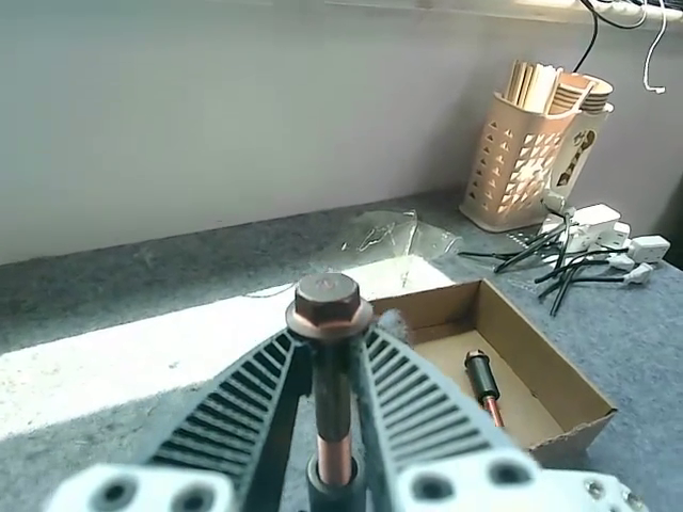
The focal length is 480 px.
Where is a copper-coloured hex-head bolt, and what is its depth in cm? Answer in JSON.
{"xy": [328, 309], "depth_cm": 11.1}
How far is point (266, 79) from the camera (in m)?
0.472
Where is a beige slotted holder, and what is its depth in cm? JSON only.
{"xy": [520, 143], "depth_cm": 55.1}
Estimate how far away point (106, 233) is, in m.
0.480
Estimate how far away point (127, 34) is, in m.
0.392
